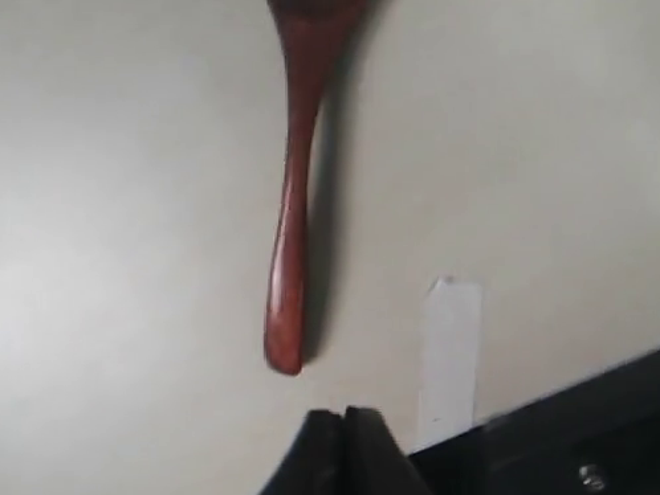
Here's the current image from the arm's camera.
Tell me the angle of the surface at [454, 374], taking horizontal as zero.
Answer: ~1 deg
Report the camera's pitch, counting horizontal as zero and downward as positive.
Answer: ~67 deg
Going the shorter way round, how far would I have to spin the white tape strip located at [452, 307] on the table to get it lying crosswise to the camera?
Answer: ~90 deg
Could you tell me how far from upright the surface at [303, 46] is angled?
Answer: ~87 deg
